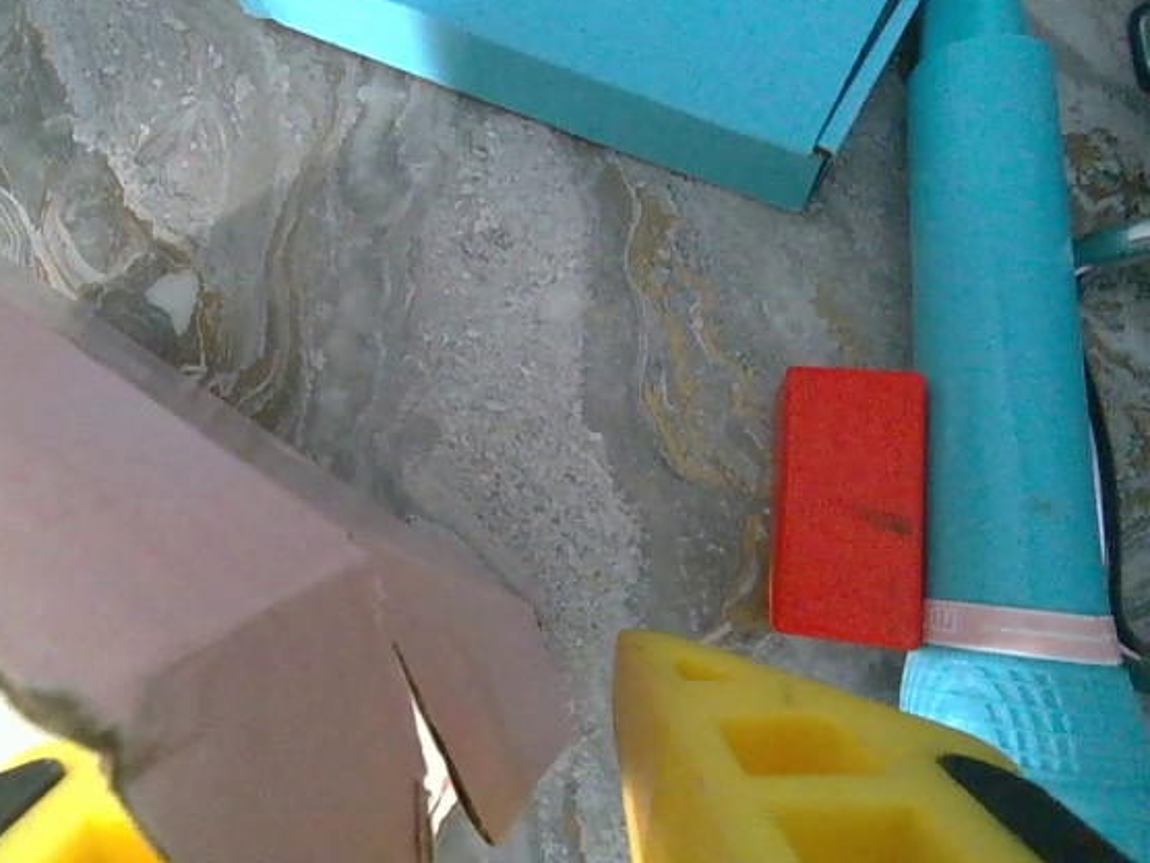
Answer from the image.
Q1. The red block — how long is it, in inches? Round it. Leave out the unit.
A1. 2

Q2. Which of the red block or the box at pixel <702, 23> is the shorter distance from the camera?
A2. red block

Q3. Confirm or deny: the red block is wider than 2.9 inches. Reply YES or NO.
A3. NO

